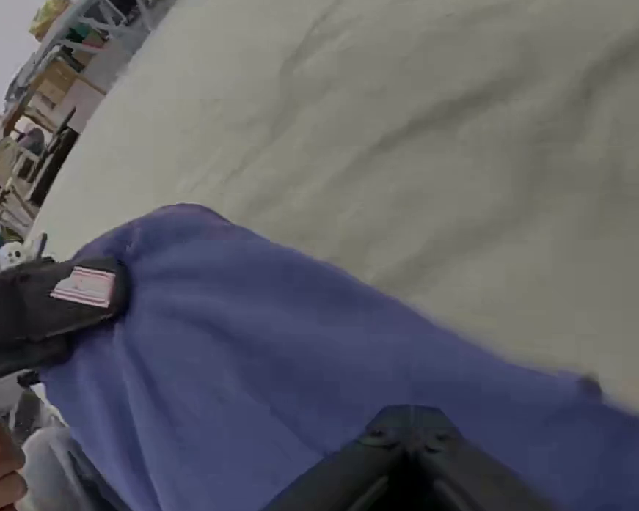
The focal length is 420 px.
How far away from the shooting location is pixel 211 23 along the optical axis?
0.671m

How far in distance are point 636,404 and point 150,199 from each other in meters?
0.459

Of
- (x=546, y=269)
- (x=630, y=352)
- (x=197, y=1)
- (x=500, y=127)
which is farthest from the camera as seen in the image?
(x=197, y=1)

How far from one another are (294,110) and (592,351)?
0.286m

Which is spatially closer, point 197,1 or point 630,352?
point 630,352

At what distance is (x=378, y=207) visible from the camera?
23.3 centimetres

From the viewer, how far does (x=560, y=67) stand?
7.66 inches

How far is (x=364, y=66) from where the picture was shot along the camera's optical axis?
12.08 inches

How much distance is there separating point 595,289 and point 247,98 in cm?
36.3

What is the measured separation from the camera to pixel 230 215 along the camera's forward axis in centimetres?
32.4

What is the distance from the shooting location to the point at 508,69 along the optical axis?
0.217 metres

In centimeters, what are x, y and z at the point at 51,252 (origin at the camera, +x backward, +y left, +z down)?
(-64.7, 47.1, -0.1)

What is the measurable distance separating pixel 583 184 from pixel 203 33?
0.701 metres

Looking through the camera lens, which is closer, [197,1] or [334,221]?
[334,221]

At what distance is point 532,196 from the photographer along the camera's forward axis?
0.178 meters

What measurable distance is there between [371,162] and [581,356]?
0.547 feet

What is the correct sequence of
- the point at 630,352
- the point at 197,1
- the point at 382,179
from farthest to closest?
the point at 197,1 → the point at 382,179 → the point at 630,352

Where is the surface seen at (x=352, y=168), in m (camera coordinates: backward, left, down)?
(-0.261, -0.020, -0.055)

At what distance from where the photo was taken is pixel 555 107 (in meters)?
0.187

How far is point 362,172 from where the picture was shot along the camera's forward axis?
0.832 ft

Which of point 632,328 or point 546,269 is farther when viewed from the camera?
point 546,269

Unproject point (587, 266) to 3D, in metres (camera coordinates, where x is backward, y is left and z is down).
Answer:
(-0.150, -0.111, 0.005)

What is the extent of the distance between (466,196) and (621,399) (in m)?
0.122
